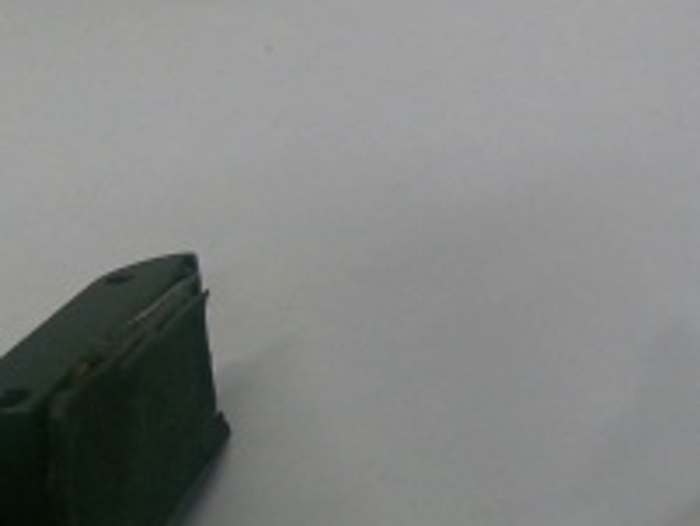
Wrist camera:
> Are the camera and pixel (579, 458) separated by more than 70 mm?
Yes.
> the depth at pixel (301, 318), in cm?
Roughly 11.4 cm.
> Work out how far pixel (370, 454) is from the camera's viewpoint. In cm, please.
Roughly 9.9 cm.
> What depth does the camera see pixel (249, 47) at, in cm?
Roughly 15.5 cm.
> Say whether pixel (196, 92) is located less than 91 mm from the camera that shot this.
No.
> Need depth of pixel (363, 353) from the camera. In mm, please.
Roughly 109 mm.
